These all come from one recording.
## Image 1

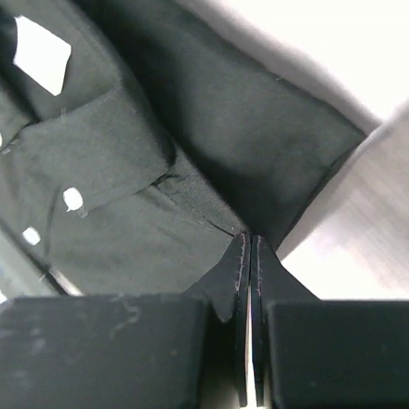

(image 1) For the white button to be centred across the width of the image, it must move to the right.
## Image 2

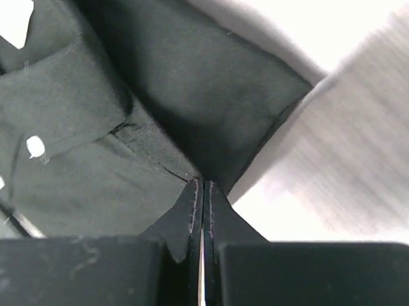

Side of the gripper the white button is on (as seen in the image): left
